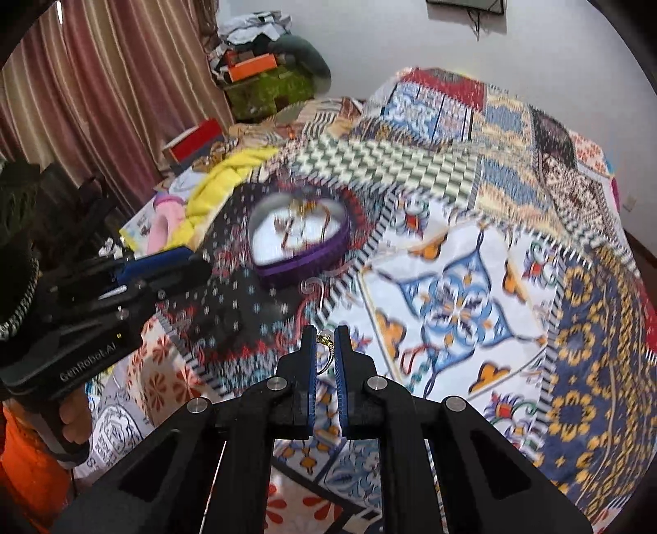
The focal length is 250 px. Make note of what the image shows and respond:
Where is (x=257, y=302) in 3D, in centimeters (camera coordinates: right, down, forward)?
(-5.5, 2.7, 21.8)

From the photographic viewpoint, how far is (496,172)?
27.2 cm

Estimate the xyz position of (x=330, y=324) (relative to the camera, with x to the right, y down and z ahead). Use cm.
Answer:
(0.9, 4.2, 20.2)

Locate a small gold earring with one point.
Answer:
(325, 339)

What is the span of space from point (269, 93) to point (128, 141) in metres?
0.94

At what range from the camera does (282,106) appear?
1095 mm

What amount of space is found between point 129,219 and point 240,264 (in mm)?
1688

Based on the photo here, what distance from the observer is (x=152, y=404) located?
18.5cm

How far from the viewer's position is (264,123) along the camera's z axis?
99.4 cm

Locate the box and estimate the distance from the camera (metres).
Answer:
(302, 267), 0.219 metres

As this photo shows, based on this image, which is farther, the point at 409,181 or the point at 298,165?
the point at 298,165

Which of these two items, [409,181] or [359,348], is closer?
[359,348]

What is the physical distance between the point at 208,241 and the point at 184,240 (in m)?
0.15

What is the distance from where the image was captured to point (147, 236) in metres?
0.69

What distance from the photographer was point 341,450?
0.14m

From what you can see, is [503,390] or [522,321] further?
[522,321]

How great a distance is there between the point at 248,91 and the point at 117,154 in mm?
916

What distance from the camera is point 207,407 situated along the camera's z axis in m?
0.07

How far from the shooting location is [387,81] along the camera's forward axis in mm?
567
